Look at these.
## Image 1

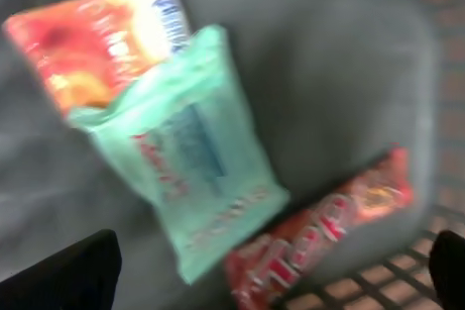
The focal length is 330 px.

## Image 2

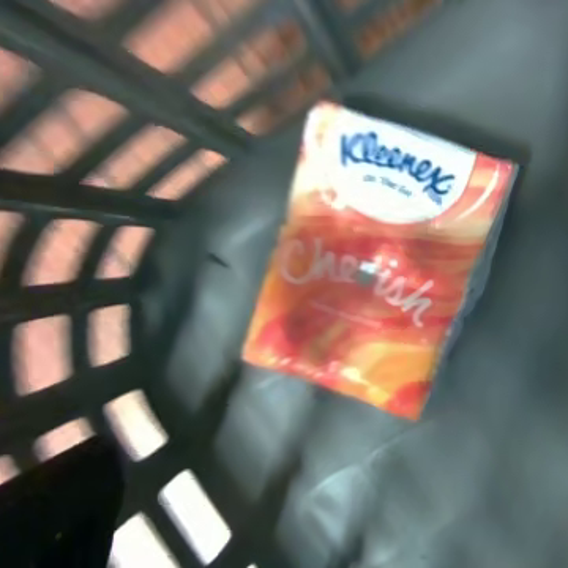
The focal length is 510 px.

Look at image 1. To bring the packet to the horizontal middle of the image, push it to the right.
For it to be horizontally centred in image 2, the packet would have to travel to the left.
